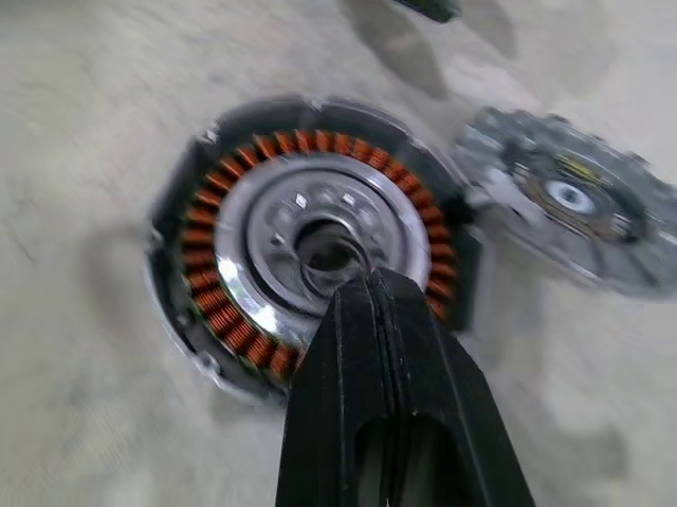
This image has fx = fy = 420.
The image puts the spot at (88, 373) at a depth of 0.110m.
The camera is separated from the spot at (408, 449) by 0.060m.
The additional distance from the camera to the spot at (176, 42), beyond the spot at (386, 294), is 0.079m.
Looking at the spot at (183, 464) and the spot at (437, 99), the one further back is the spot at (437, 99).
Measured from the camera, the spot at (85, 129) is 0.135m away.
